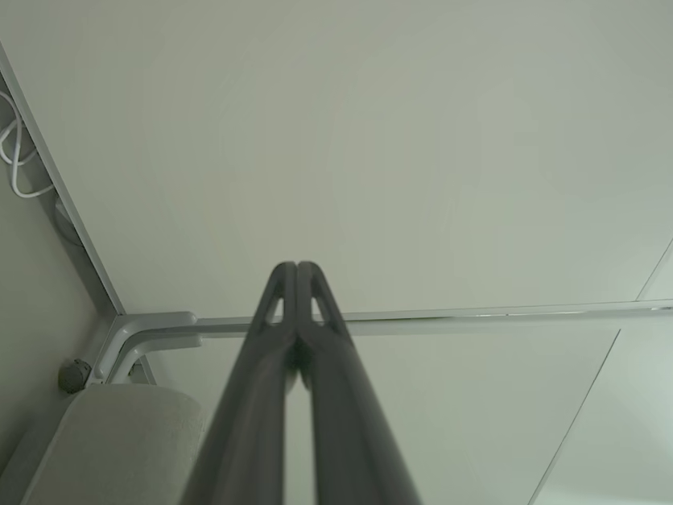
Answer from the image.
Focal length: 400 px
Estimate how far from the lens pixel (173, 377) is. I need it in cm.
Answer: 103.3 centimeters, roughly.
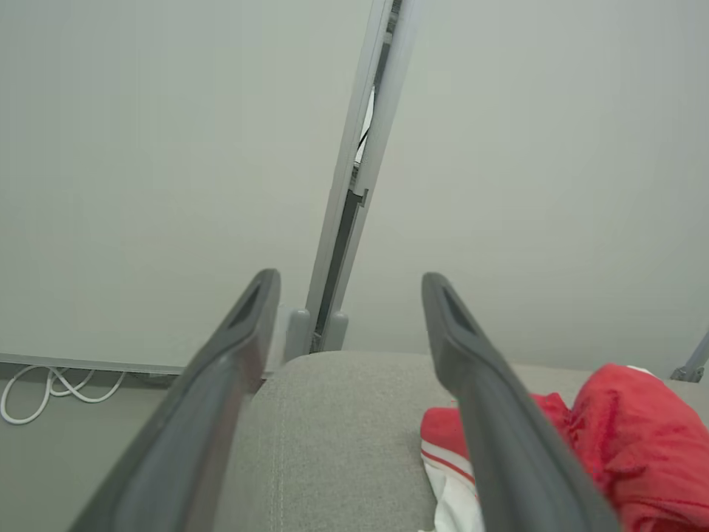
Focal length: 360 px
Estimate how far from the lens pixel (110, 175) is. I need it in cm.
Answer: 55.8 centimeters, roughly.
